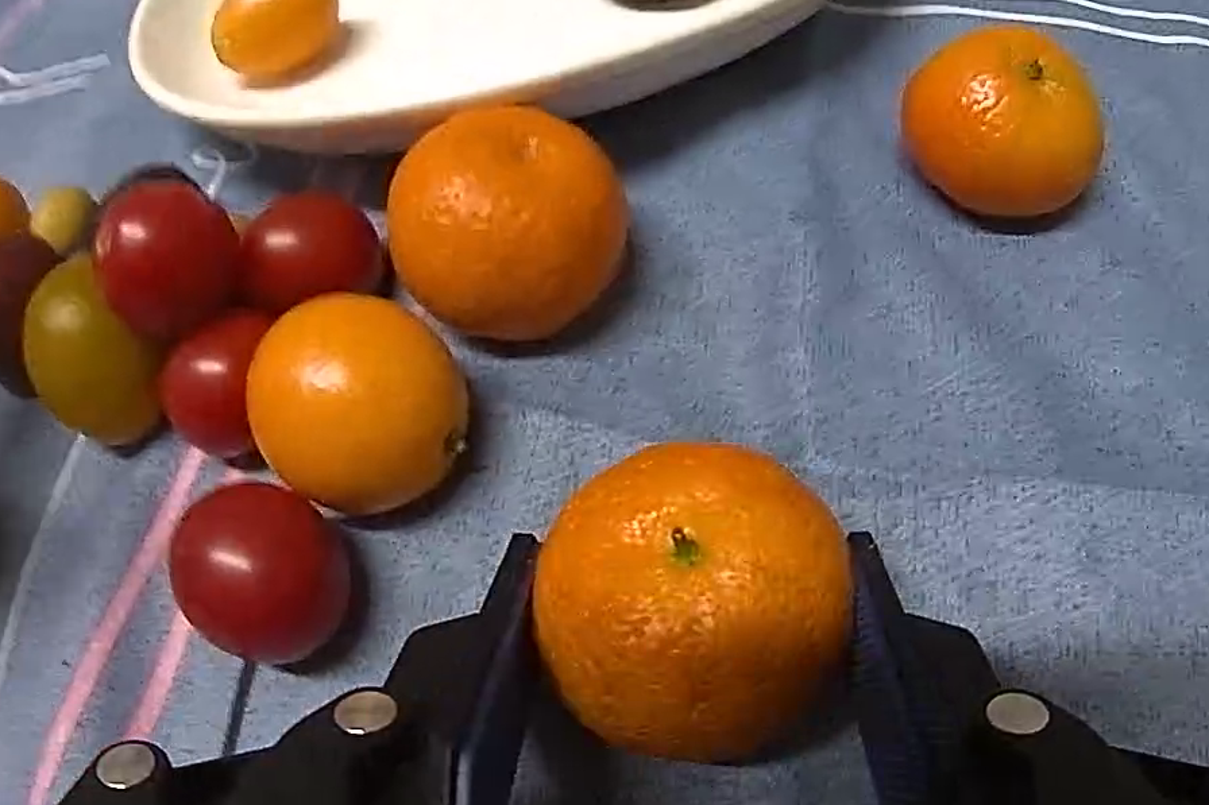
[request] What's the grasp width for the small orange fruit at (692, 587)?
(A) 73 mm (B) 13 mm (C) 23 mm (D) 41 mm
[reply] (D)
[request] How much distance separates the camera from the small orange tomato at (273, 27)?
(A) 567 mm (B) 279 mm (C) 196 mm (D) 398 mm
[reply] (C)
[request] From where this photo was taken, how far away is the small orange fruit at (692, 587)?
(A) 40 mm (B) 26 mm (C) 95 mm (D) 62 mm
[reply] (C)
